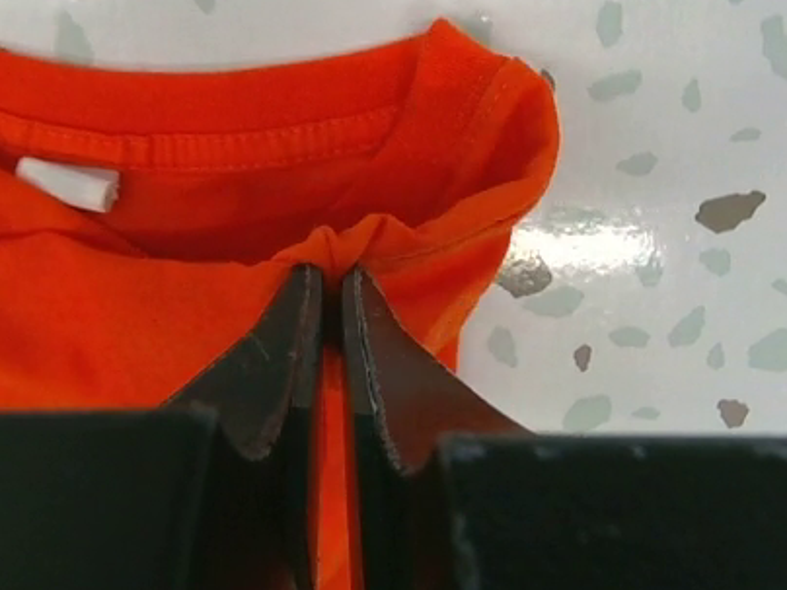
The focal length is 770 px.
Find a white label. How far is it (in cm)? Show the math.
Location: (67, 184)
Edge pixels: (22, 179), (115, 193)
Apparent size = √((115 − 22)² + (193 − 179)²) = 94 px
True size ≈ 2.5 cm
Distance from the camera = focal length × true size ÷ apparent size = 770 × 2.5 ÷ 94 = 20.5 cm
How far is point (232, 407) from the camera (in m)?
0.080
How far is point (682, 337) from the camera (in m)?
0.226
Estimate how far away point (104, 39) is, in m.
0.201
